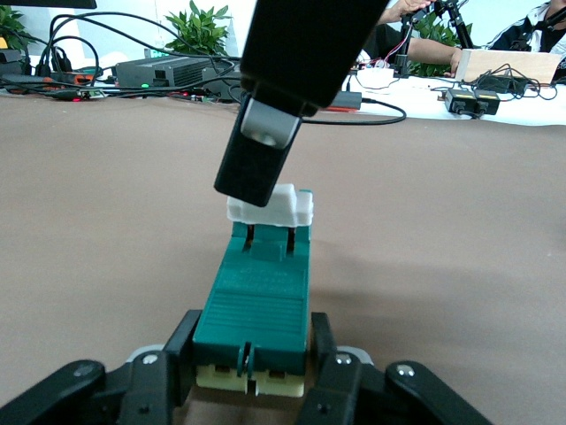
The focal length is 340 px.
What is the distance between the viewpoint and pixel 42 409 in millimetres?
90

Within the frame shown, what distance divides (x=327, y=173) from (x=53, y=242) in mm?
240

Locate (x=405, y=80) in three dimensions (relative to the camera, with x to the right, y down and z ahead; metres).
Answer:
(0.374, -0.425, 1.062)

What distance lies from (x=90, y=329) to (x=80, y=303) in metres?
0.023

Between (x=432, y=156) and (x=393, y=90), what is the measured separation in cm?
53.4

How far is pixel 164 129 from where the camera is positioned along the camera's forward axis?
1.513 ft

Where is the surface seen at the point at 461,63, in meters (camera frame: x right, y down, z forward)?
(0.563, -0.490, 1.088)

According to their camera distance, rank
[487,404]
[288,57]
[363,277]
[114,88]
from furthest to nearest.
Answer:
[114,88], [363,277], [487,404], [288,57]

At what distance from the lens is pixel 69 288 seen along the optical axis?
19.1 centimetres

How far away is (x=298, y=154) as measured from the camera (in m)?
0.397

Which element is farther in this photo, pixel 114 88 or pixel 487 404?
pixel 114 88

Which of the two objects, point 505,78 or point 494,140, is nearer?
point 494,140

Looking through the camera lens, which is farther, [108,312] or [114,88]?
[114,88]

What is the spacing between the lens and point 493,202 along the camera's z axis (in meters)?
0.305

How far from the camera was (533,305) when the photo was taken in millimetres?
193

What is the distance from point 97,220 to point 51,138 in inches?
9.36

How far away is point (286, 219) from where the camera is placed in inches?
7.04

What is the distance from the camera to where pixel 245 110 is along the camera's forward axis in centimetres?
13.6

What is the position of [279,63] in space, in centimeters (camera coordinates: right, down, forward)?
(-0.2, -5.3, 11.8)

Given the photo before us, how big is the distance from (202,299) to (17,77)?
2.421 ft

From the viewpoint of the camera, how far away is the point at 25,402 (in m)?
0.093

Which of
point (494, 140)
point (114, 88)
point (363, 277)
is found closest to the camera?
point (363, 277)

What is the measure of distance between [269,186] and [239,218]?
37 mm
